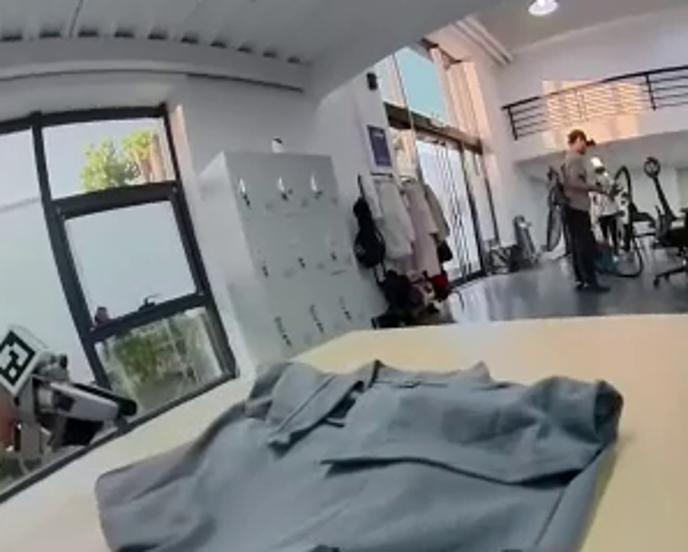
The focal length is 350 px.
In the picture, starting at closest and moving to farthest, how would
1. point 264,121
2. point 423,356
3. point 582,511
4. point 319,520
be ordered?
1. point 582,511
2. point 319,520
3. point 423,356
4. point 264,121

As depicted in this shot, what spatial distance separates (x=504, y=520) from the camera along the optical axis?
0.543 ft

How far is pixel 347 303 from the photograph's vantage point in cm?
268.1

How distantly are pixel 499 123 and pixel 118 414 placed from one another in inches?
296.54

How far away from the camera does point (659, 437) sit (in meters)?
0.20

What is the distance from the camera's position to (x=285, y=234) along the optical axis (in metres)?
2.40

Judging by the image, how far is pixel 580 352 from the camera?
17.50 inches

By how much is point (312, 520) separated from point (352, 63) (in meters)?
3.48

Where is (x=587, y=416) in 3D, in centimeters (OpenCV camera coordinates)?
(19.2, 10.2, 21.5)

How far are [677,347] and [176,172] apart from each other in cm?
302.4

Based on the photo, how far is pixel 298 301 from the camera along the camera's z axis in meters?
2.38

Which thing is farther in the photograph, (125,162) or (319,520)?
(125,162)

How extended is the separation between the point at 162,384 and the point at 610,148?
8.01m

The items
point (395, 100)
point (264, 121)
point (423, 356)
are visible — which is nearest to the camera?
point (423, 356)

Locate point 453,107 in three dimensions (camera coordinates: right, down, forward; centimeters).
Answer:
(185.4, -315.6, 620.0)

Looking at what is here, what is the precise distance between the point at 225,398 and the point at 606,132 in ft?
25.98

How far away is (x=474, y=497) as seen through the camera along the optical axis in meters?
0.20

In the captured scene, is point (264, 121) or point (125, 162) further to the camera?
point (264, 121)

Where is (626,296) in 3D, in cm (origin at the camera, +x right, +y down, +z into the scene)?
(252.8, 3.7, 256.0)

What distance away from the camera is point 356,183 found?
11.834 feet

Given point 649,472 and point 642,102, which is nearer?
point 649,472

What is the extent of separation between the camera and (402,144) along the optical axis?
4869 millimetres

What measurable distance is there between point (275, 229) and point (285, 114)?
138.4 centimetres
